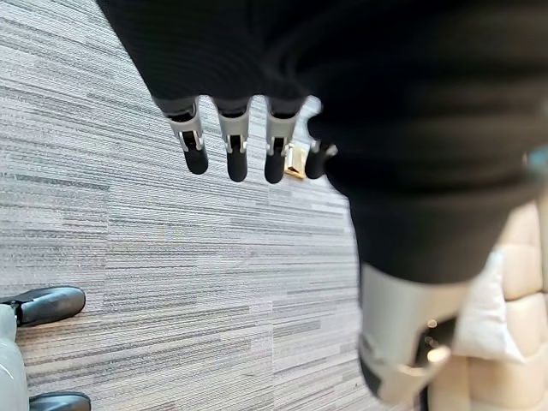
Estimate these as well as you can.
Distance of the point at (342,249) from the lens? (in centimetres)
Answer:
Relative to the camera, the point at (342,249) sits at a depth of 102.3 centimetres.
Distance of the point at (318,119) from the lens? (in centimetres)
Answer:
Relative to the camera, the point at (318,119) sits at a depth of 6.6 centimetres.
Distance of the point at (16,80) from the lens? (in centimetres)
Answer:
Relative to the camera, the point at (16,80) sits at a depth of 50.6 centimetres.
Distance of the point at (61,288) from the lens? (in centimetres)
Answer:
Relative to the camera, the point at (61,288) sits at a depth of 51.0 centimetres.
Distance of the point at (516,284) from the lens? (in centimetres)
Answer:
Relative to the camera, the point at (516,284) sits at a depth of 108.2 centimetres.
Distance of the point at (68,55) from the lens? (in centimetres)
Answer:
Relative to the camera, the point at (68,55) sits at a depth of 55.6 centimetres.
